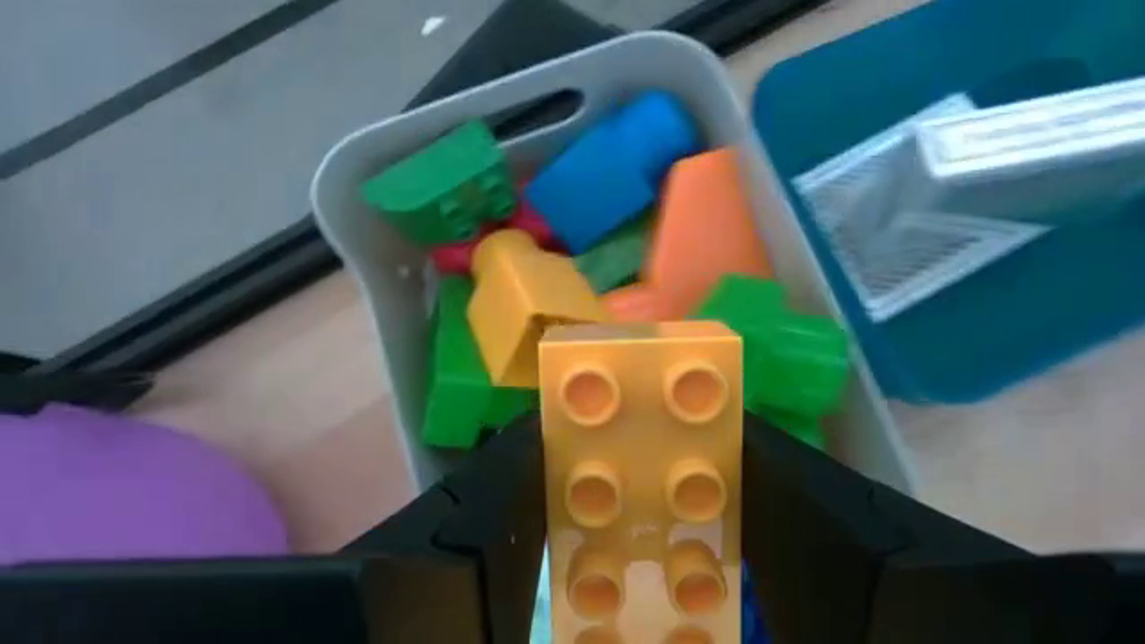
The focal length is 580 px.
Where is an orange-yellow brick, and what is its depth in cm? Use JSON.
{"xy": [641, 381], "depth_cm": 8.8}
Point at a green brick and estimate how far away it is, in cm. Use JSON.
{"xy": [439, 194], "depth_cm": 18.9}
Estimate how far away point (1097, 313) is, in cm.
22.4
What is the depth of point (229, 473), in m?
0.203
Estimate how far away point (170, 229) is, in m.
1.276
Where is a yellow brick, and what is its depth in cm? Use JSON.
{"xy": [534, 294], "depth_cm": 17.8}
